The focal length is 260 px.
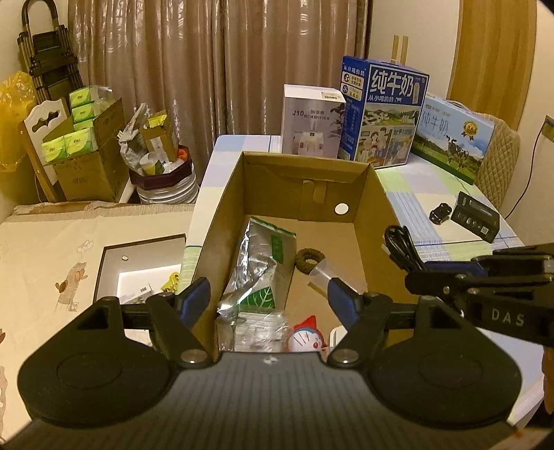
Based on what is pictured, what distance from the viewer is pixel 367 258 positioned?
0.381m

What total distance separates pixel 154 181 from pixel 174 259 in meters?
0.502

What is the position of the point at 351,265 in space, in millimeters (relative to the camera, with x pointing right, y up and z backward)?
(128, -73, -395)

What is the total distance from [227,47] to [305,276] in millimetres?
1363

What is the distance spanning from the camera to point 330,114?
1.709 feet

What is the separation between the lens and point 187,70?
51.48 inches

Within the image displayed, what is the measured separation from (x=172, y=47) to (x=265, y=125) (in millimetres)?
774

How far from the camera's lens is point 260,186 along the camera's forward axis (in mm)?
440

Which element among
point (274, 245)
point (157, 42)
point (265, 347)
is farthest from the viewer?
point (157, 42)

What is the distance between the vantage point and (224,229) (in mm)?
324

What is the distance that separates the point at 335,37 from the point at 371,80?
1.045 meters

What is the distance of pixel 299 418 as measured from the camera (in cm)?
4.0

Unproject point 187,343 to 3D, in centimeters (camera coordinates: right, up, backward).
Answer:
(-2.4, -3.5, -6.5)

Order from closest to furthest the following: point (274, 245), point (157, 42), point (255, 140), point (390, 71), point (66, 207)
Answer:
1. point (274, 245)
2. point (390, 71)
3. point (255, 140)
4. point (66, 207)
5. point (157, 42)

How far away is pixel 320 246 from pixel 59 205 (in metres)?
1.176

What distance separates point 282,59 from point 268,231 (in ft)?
4.300

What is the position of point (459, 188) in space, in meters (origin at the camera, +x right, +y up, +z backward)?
(0.553, 0.091, -0.606)

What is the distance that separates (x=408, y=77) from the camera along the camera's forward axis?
0.484 m

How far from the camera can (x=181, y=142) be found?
63.60 inches

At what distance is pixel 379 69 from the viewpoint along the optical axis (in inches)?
17.67

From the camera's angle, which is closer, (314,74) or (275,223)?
(275,223)

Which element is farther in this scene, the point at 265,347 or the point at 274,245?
the point at 274,245

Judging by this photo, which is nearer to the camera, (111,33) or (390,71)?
(390,71)
